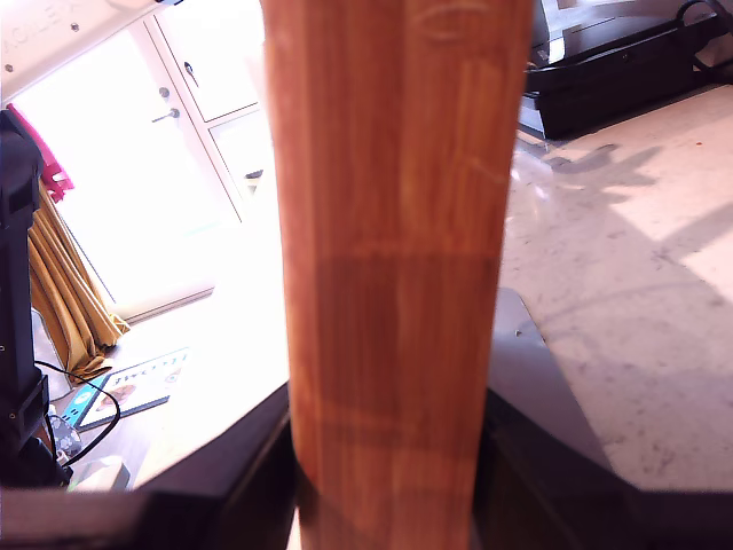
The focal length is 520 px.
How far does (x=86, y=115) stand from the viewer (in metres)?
2.60

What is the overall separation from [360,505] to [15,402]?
1.787 feet

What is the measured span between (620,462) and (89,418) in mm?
2372

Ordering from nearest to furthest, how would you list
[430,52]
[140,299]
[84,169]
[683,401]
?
[430,52], [683,401], [84,169], [140,299]

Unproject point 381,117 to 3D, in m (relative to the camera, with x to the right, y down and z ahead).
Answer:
(0.001, -0.021, 0.069)

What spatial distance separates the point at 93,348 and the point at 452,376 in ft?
9.74

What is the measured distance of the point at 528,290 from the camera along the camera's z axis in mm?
361

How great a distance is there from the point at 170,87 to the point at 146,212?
2.234 ft

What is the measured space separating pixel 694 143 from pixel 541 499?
0.51 metres

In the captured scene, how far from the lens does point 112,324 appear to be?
9.132ft

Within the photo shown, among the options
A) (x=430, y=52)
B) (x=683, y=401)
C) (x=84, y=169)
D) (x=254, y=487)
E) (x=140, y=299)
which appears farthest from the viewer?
(x=140, y=299)

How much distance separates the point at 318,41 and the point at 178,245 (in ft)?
10.16

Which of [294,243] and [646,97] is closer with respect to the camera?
[294,243]

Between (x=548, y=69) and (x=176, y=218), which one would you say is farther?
(x=176, y=218)

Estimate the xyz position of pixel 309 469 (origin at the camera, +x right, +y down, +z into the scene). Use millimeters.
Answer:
(-12, 36, 95)

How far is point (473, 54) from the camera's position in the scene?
0.07 meters

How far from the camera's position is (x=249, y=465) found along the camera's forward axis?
86 mm

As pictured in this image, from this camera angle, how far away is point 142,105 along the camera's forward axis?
8.622ft

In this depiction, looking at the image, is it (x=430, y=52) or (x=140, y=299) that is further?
(x=140, y=299)

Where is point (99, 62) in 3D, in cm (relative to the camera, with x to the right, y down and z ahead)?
(-131.2, -101.9, 250.8)

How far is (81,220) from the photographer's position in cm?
280.4

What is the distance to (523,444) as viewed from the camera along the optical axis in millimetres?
92

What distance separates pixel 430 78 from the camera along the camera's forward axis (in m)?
0.07
